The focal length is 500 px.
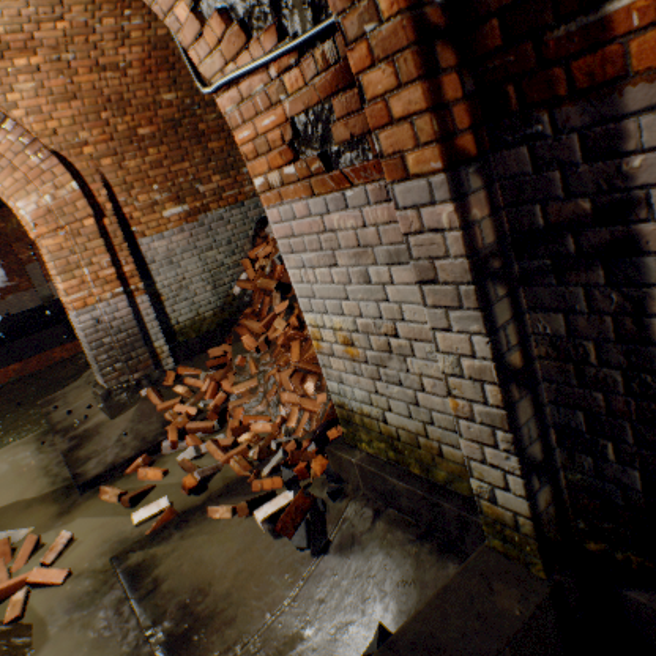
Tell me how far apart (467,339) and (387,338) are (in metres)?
0.77

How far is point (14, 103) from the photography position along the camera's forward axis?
5.48 m

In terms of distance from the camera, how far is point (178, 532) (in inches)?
157

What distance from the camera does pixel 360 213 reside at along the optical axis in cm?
224

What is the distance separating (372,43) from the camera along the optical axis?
58.1 inches

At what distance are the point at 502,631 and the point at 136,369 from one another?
5855 mm

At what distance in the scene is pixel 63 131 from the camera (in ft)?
19.5

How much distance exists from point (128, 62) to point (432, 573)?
6229 millimetres

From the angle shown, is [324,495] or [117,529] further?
[117,529]

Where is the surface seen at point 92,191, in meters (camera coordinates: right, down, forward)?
(-2.98, -1.74, 6.33)

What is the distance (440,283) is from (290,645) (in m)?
2.10

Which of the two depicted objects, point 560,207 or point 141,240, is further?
point 141,240

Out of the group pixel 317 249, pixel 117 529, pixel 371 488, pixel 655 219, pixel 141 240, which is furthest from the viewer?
pixel 141 240

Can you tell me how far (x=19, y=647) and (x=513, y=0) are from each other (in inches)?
177

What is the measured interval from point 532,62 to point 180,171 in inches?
253

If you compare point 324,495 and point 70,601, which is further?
point 70,601

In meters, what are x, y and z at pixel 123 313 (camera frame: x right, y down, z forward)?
(-2.65, -0.21, 6.58)

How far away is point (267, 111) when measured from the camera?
7.97 ft

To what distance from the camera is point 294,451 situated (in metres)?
4.28

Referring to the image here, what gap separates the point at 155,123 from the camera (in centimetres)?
658

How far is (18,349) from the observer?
55.7ft

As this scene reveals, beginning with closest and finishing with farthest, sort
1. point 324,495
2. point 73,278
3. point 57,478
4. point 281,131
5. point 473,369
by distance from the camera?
point 473,369, point 281,131, point 324,495, point 57,478, point 73,278

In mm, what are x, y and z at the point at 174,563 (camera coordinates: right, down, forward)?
(-1072, 1640, 3638)
